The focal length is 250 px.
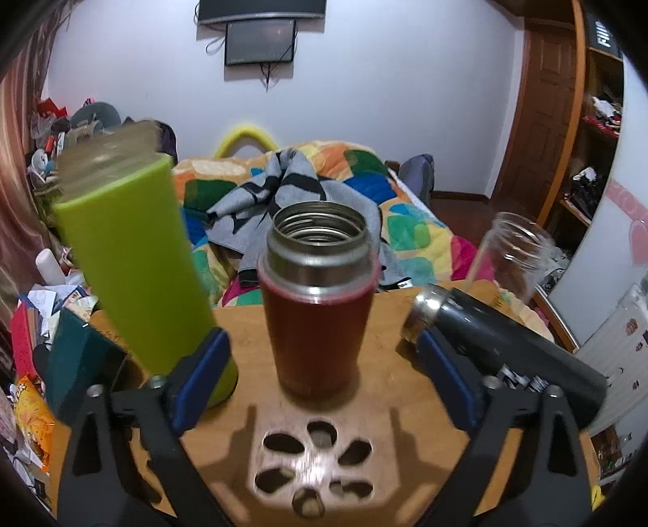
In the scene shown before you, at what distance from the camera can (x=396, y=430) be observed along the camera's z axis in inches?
5.59

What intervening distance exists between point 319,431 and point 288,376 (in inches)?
1.96

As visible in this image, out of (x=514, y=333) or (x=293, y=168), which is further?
(x=293, y=168)

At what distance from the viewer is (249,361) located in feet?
0.610

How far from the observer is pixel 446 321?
0.518 feet

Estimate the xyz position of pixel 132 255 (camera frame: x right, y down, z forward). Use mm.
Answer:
(-74, -2, 75)

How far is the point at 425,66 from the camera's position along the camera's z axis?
48.29 inches

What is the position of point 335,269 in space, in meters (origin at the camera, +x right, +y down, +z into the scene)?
(0.004, 0.003, 0.098)

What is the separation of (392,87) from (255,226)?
155.1 cm

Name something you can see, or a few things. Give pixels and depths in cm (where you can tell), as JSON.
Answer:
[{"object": "tall lime-green bottle", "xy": [134, 268], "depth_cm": 7.8}, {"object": "clear glass jar", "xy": [512, 256]}, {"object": "dark teal cup", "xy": [79, 365]}, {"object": "red-brown steel flask cup", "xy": [318, 300], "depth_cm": 9.8}, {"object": "black cylindrical flask", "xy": [502, 345], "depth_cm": 13.5}]

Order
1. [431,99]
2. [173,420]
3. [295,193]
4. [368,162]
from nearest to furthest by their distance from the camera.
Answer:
[173,420], [295,193], [368,162], [431,99]

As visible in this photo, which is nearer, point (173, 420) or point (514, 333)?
point (173, 420)

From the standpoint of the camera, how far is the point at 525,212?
1.604 meters

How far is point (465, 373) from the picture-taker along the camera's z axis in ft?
0.232

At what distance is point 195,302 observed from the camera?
0.377 feet

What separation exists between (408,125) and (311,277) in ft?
6.016

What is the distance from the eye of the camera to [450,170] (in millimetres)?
1838

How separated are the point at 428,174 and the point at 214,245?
5.073ft
